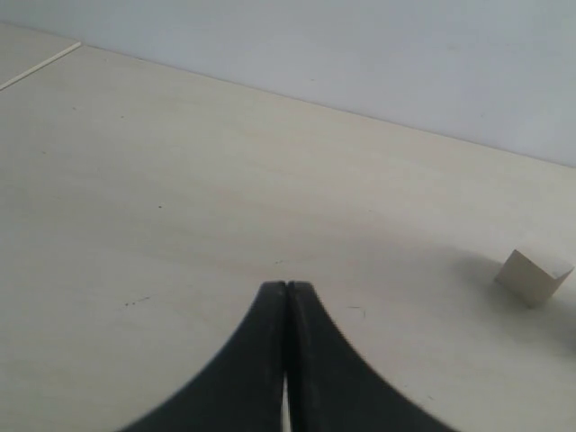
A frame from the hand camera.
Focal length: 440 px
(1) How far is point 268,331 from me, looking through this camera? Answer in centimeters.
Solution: About 8.9 cm
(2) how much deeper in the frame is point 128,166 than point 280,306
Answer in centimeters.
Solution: About 35.9 cm
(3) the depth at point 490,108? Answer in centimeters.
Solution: About 63.3 cm
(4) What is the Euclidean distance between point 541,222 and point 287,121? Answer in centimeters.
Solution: About 33.7 cm
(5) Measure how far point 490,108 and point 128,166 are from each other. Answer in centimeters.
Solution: About 49.4 cm
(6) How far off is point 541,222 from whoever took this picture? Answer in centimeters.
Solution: About 52.1 cm
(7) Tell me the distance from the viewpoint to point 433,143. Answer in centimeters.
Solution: About 64.0 cm
